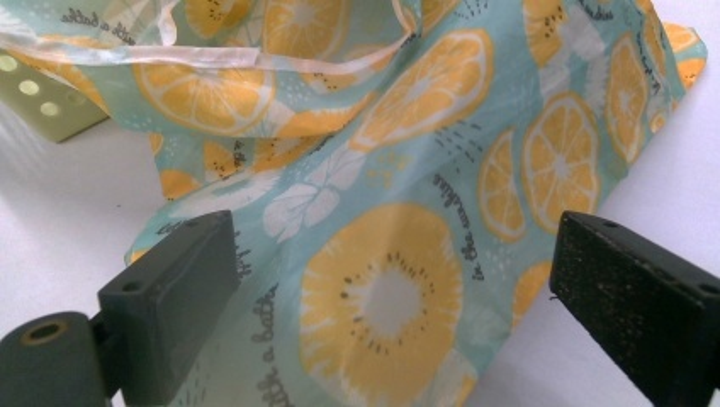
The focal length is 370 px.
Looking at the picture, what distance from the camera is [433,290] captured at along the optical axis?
9.2cm

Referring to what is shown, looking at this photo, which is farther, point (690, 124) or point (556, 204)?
point (690, 124)

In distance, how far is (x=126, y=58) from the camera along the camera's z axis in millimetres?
155

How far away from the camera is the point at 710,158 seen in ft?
0.570

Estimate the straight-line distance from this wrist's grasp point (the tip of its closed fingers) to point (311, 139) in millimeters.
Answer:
69

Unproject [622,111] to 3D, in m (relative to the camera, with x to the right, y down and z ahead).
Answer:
(0.106, -0.037, 0.148)

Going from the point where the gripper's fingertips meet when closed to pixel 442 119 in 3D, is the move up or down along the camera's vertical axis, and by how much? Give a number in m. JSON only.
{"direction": "up", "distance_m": 0.029}

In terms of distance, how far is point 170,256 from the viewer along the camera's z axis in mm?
70

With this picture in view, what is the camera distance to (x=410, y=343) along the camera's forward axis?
0.087 m

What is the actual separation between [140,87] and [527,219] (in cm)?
16.2

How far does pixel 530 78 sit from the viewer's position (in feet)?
0.370

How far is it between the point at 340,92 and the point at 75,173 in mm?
168

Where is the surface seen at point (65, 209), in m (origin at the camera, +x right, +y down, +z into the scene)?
(-0.160, 0.004, 0.199)

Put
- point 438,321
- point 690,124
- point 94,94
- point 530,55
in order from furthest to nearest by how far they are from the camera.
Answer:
point 690,124 → point 94,94 → point 530,55 → point 438,321

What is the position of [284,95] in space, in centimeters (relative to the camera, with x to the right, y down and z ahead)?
(-3.3, -4.8, 16.4)

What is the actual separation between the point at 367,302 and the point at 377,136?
49 mm

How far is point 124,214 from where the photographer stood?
0.192 m

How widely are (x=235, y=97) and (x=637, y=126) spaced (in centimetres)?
17.5

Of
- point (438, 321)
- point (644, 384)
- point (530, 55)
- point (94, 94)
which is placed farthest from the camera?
point (94, 94)

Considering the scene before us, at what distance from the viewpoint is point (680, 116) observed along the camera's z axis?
19.2 centimetres

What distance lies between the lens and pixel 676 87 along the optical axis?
0.618ft

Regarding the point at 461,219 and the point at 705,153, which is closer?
the point at 461,219

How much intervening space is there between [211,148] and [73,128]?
0.412 ft

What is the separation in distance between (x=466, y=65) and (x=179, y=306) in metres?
0.094

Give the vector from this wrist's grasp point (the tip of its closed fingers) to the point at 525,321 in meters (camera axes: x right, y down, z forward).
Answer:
(0.053, 0.038, 0.024)

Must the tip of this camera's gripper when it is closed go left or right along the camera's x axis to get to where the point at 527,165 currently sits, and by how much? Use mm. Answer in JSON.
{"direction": "right", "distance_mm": 43}

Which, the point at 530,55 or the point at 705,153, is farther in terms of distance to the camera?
the point at 705,153
